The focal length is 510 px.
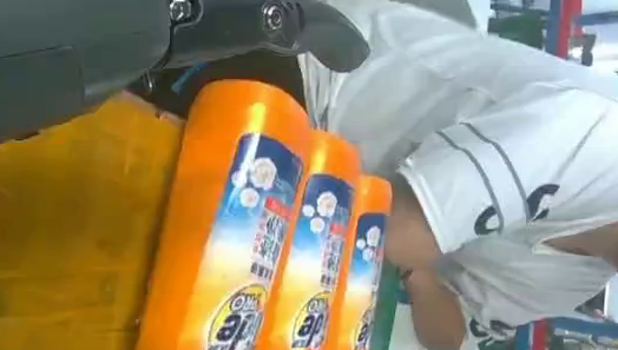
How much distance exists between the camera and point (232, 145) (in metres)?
0.325

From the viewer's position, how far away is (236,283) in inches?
12.30

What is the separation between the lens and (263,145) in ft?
1.079

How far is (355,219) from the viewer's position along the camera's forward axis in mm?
490

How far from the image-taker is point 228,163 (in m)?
0.322

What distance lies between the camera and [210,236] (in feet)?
1.021

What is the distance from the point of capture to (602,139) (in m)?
0.584

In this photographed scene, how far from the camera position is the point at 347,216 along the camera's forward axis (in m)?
0.425
